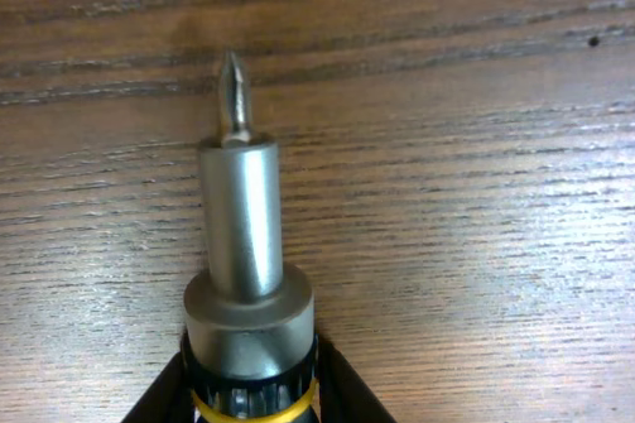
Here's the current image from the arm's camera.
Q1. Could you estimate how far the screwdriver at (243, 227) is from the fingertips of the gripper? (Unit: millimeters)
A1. approximately 45 mm

